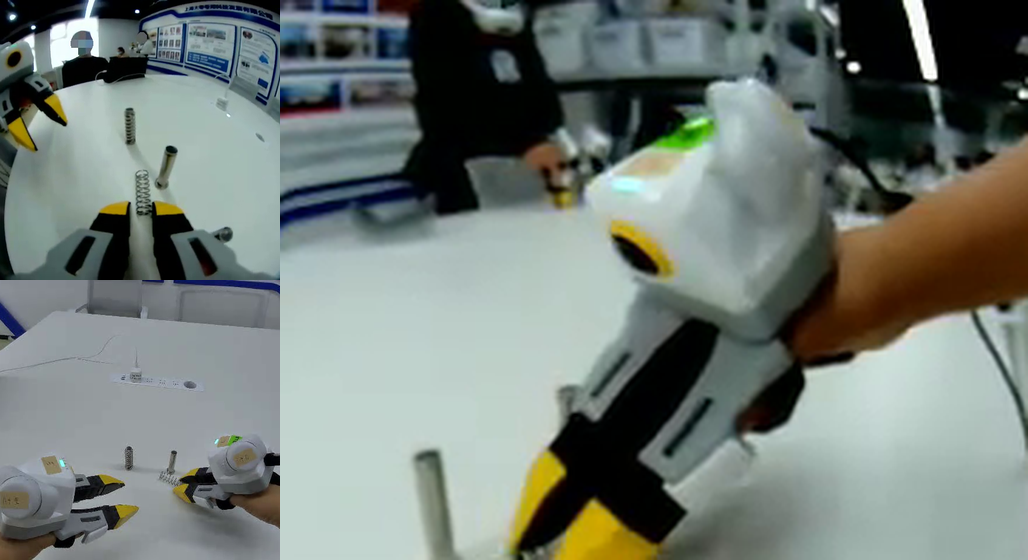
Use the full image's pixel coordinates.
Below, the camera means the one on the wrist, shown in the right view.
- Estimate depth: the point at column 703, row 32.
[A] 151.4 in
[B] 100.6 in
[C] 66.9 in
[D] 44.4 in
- [B] 100.6 in
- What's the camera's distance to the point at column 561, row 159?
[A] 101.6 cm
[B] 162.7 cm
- [B] 162.7 cm
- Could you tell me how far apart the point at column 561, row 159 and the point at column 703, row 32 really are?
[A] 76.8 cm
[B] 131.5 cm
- [B] 131.5 cm
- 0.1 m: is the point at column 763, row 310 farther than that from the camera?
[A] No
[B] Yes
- [B] Yes
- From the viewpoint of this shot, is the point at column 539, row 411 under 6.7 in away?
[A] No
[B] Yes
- [A] No
